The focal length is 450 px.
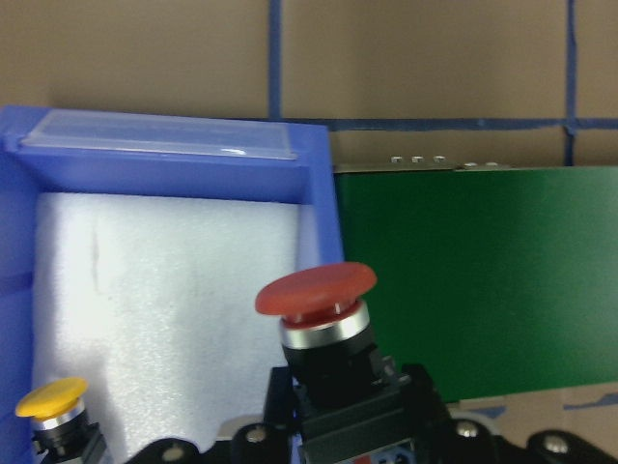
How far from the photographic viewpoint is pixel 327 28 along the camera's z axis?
0.349 m

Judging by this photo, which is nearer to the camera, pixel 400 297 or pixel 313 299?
pixel 313 299

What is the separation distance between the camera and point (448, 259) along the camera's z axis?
0.288 m

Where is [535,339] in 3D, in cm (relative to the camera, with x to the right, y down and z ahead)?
(14.8, 7.0, 29.7)

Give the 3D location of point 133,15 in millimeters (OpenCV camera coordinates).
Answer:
(-132, -161, 331)

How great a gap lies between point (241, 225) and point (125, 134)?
9.3 cm

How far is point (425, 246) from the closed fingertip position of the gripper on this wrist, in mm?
148

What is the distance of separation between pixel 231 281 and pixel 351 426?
19.4 centimetres

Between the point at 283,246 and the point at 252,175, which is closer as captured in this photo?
the point at 252,175

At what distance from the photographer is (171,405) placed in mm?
305

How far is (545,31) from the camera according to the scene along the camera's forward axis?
0.373 m

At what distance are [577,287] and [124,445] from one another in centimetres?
32.4

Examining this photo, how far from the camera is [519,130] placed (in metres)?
0.371

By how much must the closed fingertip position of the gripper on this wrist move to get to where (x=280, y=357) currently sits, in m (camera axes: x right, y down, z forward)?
(-0.034, 0.029, 0.154)

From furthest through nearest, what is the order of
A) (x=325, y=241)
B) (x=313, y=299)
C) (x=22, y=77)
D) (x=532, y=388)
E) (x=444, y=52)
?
(x=444, y=52), (x=22, y=77), (x=532, y=388), (x=325, y=241), (x=313, y=299)

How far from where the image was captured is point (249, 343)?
1.023 feet

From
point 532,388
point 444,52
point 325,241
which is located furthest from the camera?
point 444,52

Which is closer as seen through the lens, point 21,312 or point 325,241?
point 325,241

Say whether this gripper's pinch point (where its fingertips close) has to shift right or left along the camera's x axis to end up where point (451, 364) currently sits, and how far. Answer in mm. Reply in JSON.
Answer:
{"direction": "right", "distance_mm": 77}

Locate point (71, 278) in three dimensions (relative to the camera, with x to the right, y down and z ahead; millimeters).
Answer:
(-159, 30, 297)

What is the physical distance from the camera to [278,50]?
345 mm

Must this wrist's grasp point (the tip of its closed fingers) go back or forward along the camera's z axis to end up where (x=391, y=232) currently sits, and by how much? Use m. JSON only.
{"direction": "forward", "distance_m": 0.123}

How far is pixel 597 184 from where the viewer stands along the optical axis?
303 mm

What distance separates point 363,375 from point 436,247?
169 mm

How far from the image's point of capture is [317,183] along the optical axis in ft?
0.858

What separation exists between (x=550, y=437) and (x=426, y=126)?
290 millimetres

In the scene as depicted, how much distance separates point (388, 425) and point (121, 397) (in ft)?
0.767
